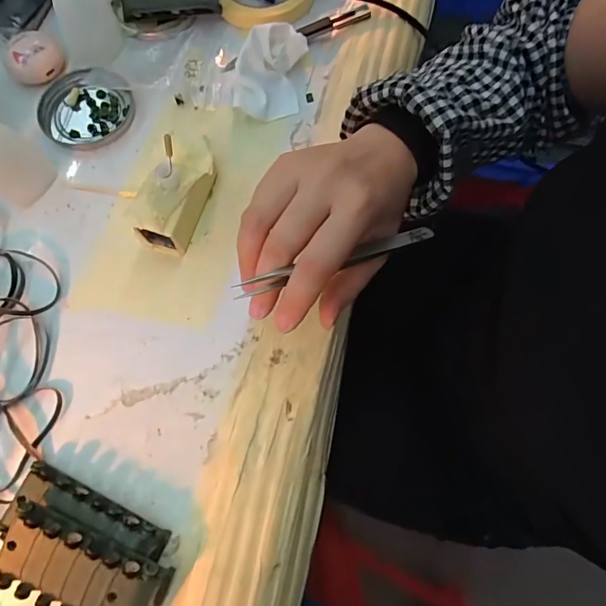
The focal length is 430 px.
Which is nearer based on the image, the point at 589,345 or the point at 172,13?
the point at 172,13

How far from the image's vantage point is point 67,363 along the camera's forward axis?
0.31m

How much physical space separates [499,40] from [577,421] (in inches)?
13.53

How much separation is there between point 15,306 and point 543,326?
480 millimetres

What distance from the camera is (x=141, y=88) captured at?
35.6 centimetres

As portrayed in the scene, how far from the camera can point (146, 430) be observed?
0.29m

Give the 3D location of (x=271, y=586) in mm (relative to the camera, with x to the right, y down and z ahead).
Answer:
(-19, 168, 257)

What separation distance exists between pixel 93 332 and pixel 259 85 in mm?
241

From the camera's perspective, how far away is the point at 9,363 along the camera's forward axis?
0.31 m

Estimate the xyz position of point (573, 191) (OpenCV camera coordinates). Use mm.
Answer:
(269, -111, 430)

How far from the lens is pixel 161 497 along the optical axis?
277 millimetres

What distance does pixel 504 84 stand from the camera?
300 millimetres

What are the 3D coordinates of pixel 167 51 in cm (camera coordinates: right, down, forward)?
(-12.0, -22.2, 38.3)

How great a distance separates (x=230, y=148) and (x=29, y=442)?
0.853 ft

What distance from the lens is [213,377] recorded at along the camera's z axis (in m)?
0.30

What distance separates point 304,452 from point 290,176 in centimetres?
17.4

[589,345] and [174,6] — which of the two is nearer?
[174,6]

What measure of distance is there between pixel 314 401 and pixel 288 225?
0.421 feet

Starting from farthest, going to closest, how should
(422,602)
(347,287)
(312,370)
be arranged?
(422,602) → (312,370) → (347,287)

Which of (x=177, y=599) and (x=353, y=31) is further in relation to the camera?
(x=353, y=31)

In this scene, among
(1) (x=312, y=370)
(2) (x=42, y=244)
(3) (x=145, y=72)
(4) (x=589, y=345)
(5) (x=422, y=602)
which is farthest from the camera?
(5) (x=422, y=602)

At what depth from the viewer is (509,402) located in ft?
1.45

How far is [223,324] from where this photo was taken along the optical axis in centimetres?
31.2
